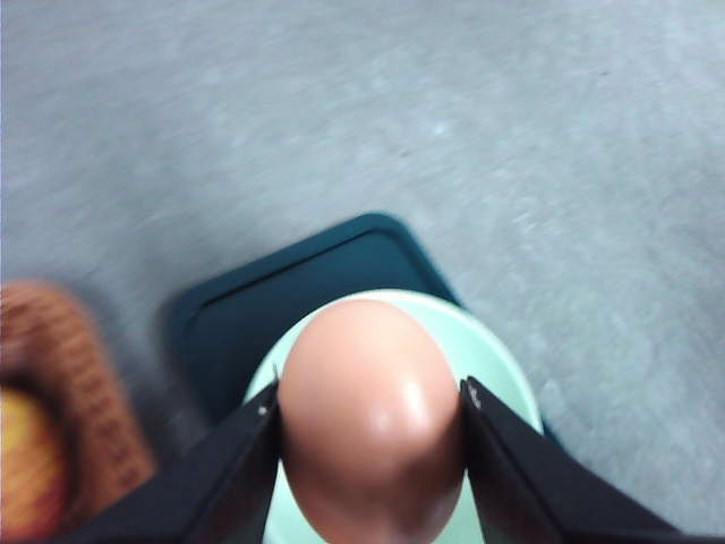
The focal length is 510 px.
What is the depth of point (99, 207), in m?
0.327
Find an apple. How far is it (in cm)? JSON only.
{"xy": [36, 467], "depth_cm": 19.8}
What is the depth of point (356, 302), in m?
0.118
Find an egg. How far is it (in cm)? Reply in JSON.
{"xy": [368, 391], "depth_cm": 10.0}
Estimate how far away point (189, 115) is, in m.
0.376
